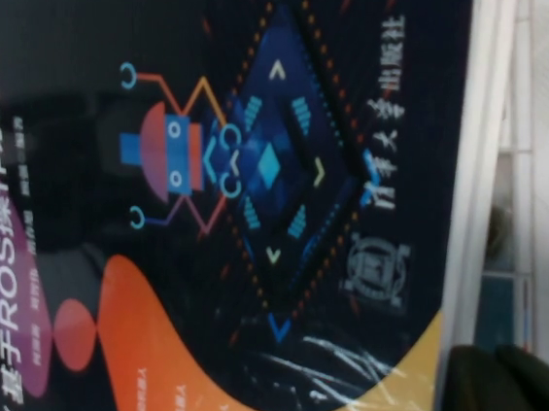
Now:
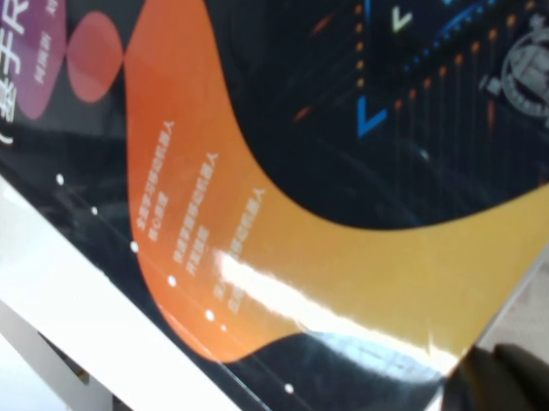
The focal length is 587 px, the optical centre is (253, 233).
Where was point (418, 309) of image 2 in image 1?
out of view
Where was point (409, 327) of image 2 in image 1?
out of view
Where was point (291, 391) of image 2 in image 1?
out of view
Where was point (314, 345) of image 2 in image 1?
out of view
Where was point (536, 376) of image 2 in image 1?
on the gripper
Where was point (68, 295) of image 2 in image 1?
out of view
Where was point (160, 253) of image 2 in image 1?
out of view
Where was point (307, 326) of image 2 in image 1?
out of view
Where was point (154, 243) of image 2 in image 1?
out of view
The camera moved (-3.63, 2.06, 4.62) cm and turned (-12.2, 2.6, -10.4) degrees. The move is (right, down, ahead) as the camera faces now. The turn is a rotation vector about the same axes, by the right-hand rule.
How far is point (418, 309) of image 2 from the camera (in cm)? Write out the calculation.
Match in image 1: out of view, so can't triangulate
Depth ≈ 11.4 cm
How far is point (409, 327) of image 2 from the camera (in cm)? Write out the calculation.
Match in image 1: out of view, so can't triangulate
Depth ≈ 11.6 cm
